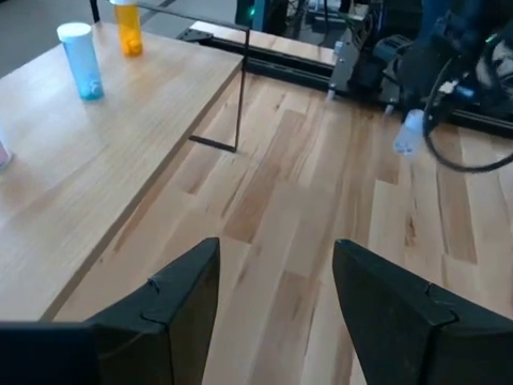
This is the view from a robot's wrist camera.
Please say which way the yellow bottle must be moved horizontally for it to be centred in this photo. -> Right.
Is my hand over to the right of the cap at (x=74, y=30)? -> Yes.
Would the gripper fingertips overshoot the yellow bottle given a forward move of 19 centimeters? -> No.
